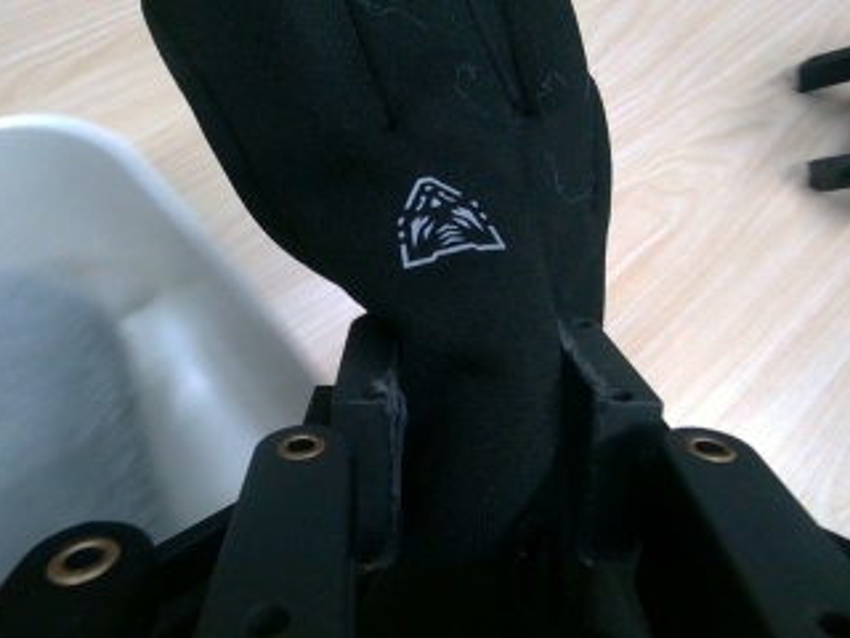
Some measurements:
The width across the white logo works out to 14 mm.
Measured point to point, the grey cloth @ (1, 410) and the fabric @ (468, 400) are 227 mm apart.
In this image, the depth of the fabric is roughly 85 mm.
